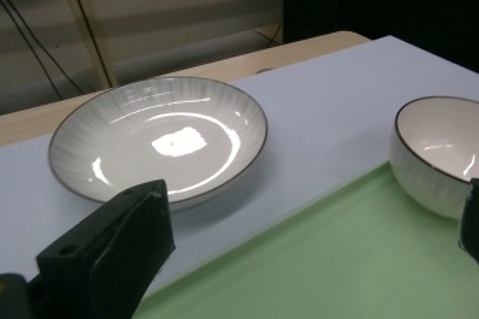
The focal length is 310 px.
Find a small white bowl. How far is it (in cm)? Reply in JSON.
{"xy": [474, 152], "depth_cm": 27.5}
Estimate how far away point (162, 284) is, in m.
0.188
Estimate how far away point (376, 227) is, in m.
0.241
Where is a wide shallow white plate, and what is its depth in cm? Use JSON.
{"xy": [158, 133], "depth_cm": 30.3}
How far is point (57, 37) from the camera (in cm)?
113.6
